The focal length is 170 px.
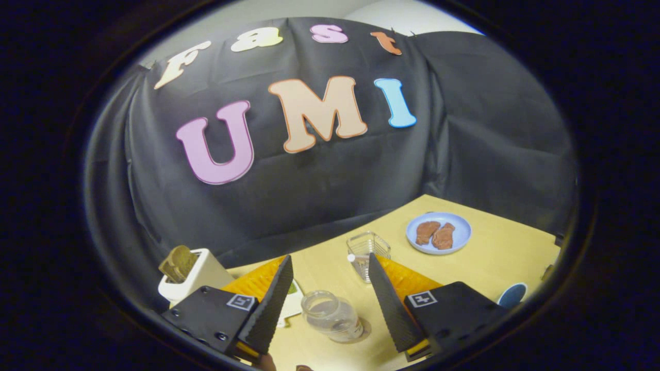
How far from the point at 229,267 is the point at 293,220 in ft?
1.275

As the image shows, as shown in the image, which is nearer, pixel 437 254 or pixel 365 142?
pixel 437 254

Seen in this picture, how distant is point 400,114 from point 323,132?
0.398 metres

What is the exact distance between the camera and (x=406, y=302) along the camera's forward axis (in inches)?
2.56

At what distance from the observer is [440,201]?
0.598 m

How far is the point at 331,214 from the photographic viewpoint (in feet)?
2.120

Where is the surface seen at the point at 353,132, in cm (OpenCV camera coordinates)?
(7.2, -26.2, 60.3)

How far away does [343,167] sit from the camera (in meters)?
0.620

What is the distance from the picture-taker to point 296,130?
531 millimetres

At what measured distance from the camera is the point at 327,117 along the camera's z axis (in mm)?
557

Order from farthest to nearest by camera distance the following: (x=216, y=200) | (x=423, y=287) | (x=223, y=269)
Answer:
(x=216, y=200) > (x=223, y=269) > (x=423, y=287)

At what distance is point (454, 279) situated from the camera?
0.248 metres

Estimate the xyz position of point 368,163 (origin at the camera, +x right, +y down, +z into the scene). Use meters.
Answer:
(0.132, -0.130, 0.650)

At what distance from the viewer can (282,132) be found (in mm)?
517

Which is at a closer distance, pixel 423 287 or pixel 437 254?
pixel 423 287

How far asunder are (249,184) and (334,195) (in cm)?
31.1

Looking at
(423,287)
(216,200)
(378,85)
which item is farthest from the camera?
(378,85)

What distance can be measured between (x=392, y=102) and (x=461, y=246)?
2.326 ft

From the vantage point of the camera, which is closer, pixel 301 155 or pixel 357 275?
pixel 357 275

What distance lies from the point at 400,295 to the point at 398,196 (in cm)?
69.6

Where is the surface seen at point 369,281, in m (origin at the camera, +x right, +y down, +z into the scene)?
(0.075, 0.222, 0.313)

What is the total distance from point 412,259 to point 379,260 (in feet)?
0.981

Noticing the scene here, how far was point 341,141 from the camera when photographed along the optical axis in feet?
1.952
